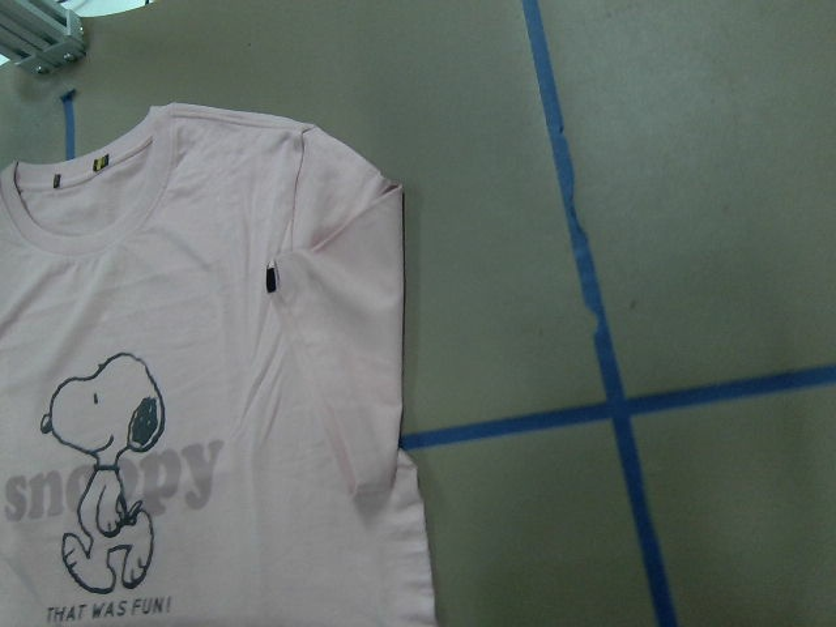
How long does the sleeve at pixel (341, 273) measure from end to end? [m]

~0.226 m

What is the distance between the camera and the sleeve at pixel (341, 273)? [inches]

~16.1 in

